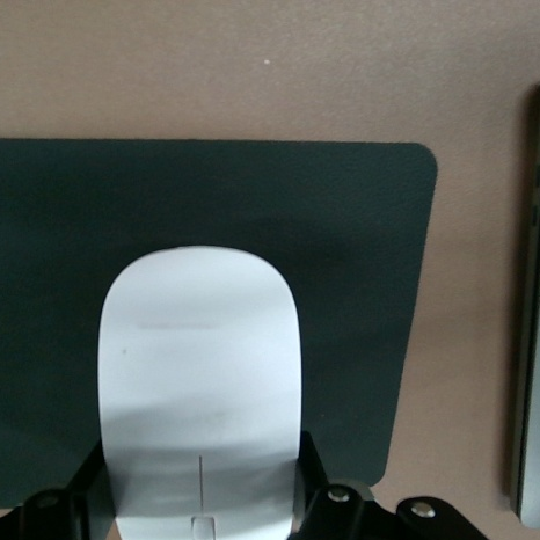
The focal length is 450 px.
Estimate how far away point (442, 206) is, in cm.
17.1
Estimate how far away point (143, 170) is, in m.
0.157
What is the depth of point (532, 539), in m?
0.245
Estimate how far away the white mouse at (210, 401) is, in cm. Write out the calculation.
Actual size ~ 6.0 cm
Edge pixels: (100, 401), (300, 401)
Apparent size = 300 - 100 = 200 px
Distance = focal length * actual size / apparent size = 450 * 6.0 / 200 = 13.5 cm
